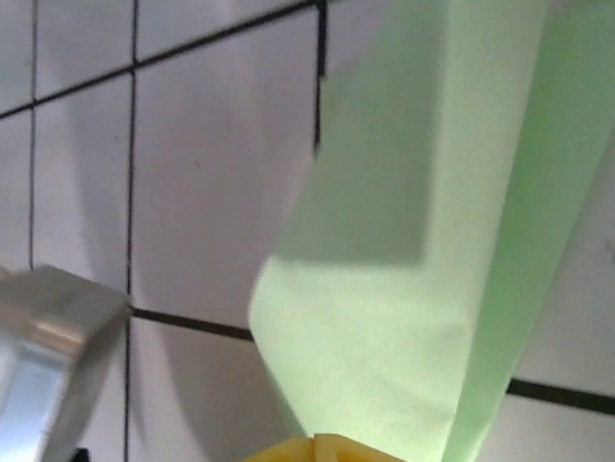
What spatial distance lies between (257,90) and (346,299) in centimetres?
7.4

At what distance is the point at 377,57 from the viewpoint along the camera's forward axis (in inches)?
5.55

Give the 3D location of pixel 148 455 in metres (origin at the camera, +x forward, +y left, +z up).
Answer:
(0.205, 0.064, -0.090)

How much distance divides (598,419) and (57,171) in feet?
0.829

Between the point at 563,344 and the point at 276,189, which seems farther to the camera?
the point at 276,189

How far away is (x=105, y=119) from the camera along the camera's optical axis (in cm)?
23.5

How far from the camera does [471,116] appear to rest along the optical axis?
0.403ft

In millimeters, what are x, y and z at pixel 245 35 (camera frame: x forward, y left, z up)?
(177, 20, 63)

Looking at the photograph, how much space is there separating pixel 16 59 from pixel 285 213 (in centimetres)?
23.0

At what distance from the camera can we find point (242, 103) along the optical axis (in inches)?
6.94

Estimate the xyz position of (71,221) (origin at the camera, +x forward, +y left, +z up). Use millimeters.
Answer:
(252, 113, 4)

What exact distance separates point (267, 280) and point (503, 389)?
0.077 meters

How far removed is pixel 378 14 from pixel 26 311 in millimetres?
111

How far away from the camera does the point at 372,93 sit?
5.57 inches

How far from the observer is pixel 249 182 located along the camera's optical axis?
0.567 ft

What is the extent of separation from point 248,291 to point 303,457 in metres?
0.095

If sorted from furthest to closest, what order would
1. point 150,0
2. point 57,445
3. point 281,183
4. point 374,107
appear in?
point 150,0, point 281,183, point 374,107, point 57,445

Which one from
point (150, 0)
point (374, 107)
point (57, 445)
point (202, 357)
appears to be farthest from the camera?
point (150, 0)

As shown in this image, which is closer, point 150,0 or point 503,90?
point 503,90

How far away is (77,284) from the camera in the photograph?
122mm

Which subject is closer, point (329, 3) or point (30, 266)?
point (329, 3)

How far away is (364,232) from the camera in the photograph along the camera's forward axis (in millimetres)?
140

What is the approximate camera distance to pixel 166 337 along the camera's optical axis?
0.200 m
